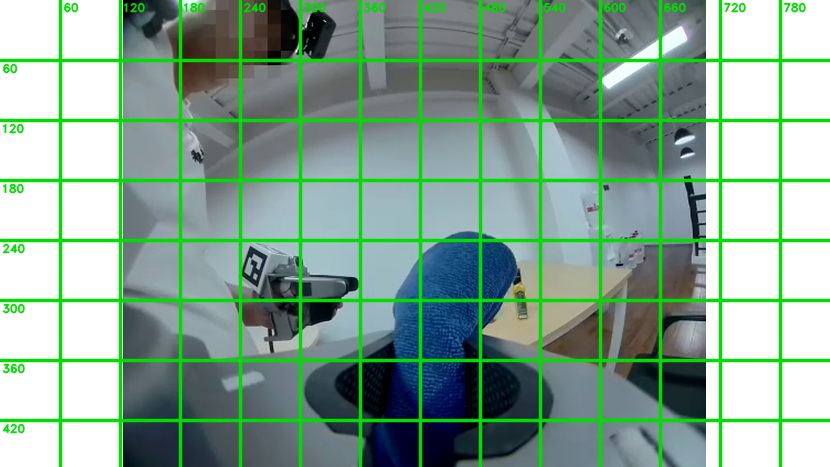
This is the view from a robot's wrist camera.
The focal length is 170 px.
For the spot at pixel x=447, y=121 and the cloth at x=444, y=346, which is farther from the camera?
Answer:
The spot at pixel x=447, y=121, I'd say.
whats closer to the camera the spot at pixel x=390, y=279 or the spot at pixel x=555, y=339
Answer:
The spot at pixel x=555, y=339 is in front.
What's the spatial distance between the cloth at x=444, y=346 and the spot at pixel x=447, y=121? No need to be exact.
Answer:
Approximately 1.9 m.
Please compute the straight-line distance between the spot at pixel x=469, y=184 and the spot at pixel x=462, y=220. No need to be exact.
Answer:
It comes to 0.3 m.
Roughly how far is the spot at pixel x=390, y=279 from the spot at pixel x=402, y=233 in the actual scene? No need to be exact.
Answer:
About 0.4 m.
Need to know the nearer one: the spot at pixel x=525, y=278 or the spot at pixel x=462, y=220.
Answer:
The spot at pixel x=525, y=278 is in front.
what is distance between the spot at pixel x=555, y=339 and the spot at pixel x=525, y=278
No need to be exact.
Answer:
About 0.6 m apart.
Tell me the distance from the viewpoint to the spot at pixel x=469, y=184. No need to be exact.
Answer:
About 1.5 m from the camera.
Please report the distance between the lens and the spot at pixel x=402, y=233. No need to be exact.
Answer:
Roughly 1.4 m.
